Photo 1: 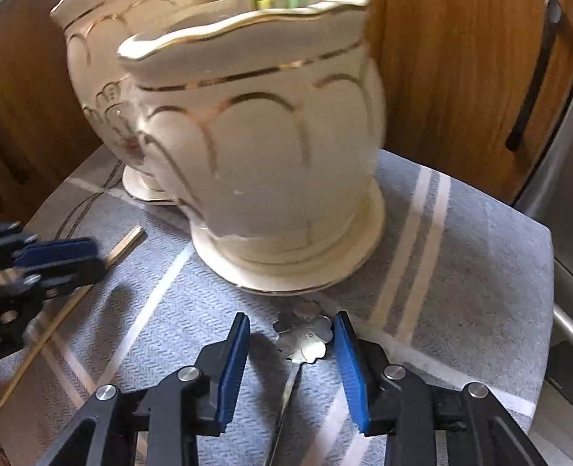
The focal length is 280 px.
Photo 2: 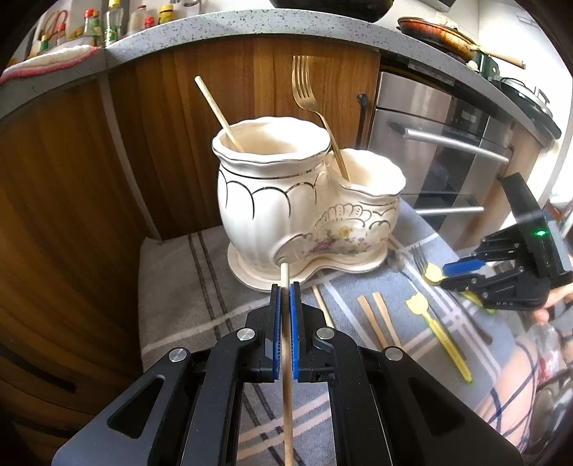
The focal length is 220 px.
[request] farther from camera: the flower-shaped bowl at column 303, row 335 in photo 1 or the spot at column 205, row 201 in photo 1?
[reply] The flower-shaped bowl at column 303, row 335 in photo 1.
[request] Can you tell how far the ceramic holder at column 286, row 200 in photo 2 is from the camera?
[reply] 5.6 inches.
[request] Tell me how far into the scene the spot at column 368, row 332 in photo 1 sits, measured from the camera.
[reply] 4.7 inches.
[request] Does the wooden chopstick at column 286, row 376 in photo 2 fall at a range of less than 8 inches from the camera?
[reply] Yes.
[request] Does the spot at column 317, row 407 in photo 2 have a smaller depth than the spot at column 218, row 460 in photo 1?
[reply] No.
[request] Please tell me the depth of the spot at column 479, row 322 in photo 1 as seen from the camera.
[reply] 4.4 inches.
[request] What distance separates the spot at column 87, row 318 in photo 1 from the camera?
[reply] 5.4 inches.
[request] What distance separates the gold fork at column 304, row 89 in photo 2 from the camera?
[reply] 7.2 inches.
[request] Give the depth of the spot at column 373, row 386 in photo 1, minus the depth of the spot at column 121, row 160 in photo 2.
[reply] -9.3 inches.
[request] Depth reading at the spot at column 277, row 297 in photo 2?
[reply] 4.1 inches.
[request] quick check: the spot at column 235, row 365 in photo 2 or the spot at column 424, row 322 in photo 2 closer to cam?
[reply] The spot at column 235, row 365 in photo 2.
